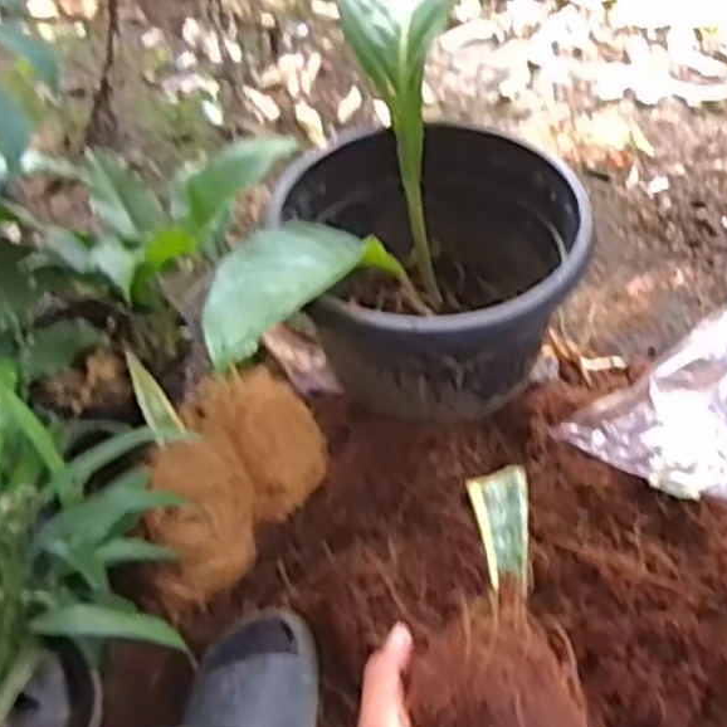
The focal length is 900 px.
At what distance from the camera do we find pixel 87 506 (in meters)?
0.808

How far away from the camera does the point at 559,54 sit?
1536 mm

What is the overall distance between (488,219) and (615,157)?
1.268 feet

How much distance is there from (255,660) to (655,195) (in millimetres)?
854

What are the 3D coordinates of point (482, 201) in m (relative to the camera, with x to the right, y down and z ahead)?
(0.143, -0.193, 1.054)

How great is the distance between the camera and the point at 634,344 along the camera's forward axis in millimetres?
1105

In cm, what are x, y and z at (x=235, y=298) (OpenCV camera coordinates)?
(-11.0, -5.9, 83.1)

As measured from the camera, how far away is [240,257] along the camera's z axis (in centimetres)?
88.3

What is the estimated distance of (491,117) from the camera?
1423mm

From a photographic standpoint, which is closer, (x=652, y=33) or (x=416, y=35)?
(x=416, y=35)

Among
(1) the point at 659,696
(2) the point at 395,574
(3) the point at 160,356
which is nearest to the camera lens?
(1) the point at 659,696

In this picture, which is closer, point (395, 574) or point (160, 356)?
point (395, 574)

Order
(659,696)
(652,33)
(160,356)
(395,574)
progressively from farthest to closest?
(652,33) > (160,356) > (395,574) > (659,696)

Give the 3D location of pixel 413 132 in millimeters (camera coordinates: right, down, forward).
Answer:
(58, -261, 1012)

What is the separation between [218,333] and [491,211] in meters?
0.410

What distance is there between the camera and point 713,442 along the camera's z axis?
36.08 inches

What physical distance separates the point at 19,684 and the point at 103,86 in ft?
3.196

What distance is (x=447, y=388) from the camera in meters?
0.924

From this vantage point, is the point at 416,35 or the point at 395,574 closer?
the point at 395,574

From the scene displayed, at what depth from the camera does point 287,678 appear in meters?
0.818

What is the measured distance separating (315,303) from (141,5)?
45.25 inches

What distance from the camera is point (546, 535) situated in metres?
0.892
